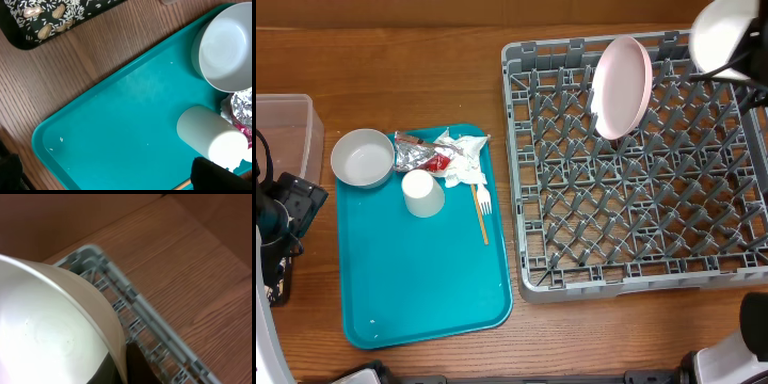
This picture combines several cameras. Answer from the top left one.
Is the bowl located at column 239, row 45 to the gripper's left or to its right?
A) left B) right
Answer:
B
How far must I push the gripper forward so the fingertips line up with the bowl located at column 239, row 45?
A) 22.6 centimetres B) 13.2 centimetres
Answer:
A
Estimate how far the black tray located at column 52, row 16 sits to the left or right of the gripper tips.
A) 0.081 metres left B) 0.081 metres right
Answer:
A
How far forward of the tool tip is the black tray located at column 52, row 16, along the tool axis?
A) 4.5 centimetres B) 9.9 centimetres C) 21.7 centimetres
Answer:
C
